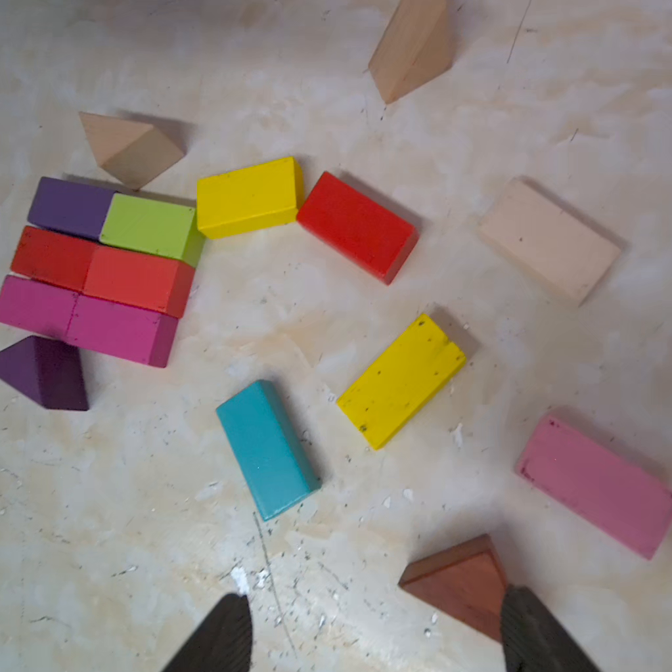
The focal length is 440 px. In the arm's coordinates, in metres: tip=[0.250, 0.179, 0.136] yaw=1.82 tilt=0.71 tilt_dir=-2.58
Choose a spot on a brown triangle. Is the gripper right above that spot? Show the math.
Brown triangle: pixel (461, 582)
Where the gripper would land: (442, 531)
Gap right in the image ≈ 0.011 m
Gap up in the image ≈ -0.015 m
Image right, in the arm's axes = (cos(yaw), sin(yaw)) = (cos(1.82), sin(1.82)) = (-0.247, 0.969)
Image up, in the arm's axes = (-sin(yaw), cos(yaw)) = (-0.969, -0.247)
Move = gap right × image right + gap up × image up = 0.011 × (-0.247, 0.969) + (-0.015) × (-0.969, -0.247) = (0.012, 0.014) m
Target = tip + move = (0.250, 0.179) + (0.012, 0.014) = (0.262, 0.193) m
Distance to move = √(0.012² + 0.014²) = 0.018 m
Lined up (within 0.02 m)? 0.018 < 0.02, so yes
